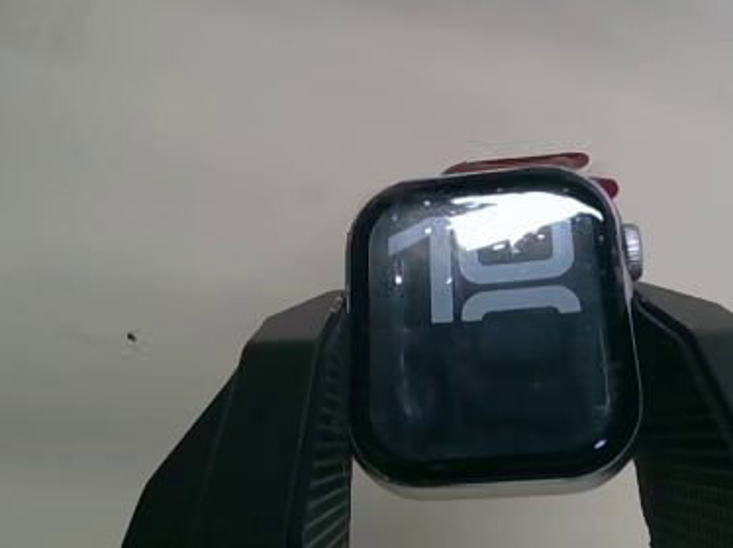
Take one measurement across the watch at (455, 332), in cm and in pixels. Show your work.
Physical size ≈ 3.2 cm
Endpoints: (351, 336), (631, 326)
Size in pixels = sqrt((631 - 351)^2 + (336 - 326)^2) = 280 px
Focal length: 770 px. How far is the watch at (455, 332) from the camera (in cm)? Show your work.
Depth = focal length * physical size / size in pixels = 770 * 3.2 / 280 = 8.8 cm
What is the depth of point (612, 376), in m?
0.085
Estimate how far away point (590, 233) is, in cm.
9.2
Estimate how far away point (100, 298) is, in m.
0.150
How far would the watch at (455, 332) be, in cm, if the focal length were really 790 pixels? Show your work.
Depth = focal length * physical size / size in pixels = 790 * 3.2 / 280 = 9.0 cm
